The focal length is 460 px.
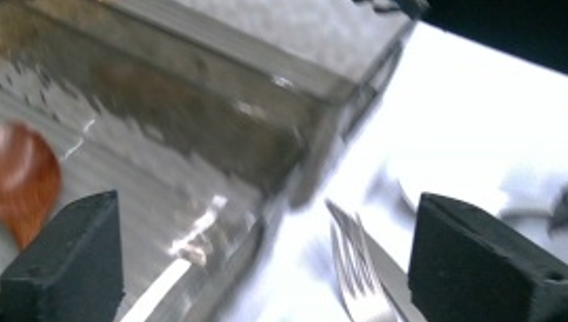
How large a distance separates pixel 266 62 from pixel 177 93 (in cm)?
16.8

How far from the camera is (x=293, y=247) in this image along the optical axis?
24.5 cm

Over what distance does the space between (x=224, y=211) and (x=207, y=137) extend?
4.9cm

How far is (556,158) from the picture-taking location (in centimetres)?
35.0

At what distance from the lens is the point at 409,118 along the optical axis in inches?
13.63

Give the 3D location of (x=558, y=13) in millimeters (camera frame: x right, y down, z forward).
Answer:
(318, -171, 589)

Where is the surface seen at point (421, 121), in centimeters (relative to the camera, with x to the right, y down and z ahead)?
(9.8, -2.8, 34.8)

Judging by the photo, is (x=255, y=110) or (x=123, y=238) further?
(x=123, y=238)

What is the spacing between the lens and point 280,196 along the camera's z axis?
0.593ft

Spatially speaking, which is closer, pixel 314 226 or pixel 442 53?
pixel 314 226

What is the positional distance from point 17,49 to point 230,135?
145 mm

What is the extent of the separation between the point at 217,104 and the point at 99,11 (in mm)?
95

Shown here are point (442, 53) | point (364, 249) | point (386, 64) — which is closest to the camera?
point (364, 249)

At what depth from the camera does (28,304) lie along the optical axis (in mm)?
60

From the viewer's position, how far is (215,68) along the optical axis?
22.4 centimetres

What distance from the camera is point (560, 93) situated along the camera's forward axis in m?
0.415

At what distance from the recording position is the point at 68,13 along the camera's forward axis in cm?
24.8

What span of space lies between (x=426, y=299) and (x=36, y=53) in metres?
0.241

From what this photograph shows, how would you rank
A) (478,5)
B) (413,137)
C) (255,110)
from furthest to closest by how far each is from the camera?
(478,5) > (413,137) > (255,110)

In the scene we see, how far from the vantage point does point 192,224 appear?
24.1 cm

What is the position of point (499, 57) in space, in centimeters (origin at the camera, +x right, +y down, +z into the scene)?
(18.9, -9.1, 43.9)

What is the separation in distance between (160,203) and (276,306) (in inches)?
3.35

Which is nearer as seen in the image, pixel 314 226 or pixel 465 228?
pixel 465 228
